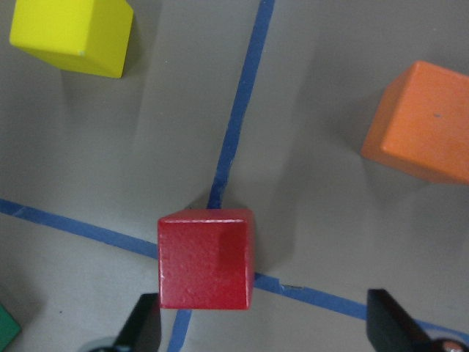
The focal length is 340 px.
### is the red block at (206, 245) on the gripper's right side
no

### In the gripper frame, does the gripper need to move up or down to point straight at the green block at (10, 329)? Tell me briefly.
You'd move down.

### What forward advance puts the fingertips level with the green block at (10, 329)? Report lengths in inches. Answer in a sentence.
Measured along the approach axis, the fingertips are short of the green block at (10, 329) by 2.9 in.

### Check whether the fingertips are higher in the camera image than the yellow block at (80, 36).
No.

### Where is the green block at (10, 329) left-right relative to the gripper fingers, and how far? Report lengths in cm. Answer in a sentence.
With respect to the gripper tips, the lateral displacement of the green block at (10, 329) is 17.2 cm left.

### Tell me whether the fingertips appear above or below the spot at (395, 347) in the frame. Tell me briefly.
The fingertips appear above the spot at (395, 347) in the frame.

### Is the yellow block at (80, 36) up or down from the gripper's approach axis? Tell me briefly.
It's up.

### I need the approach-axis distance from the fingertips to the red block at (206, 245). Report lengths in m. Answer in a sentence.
Measured along the approach axis, the fingertips are short of the red block at (206, 245) by 0.023 m.

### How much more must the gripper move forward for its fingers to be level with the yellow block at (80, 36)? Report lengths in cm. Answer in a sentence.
Along where the gripper points, the separation between its tips and the yellow block at (80, 36) is 4.4 cm.

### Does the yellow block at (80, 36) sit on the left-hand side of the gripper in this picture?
yes

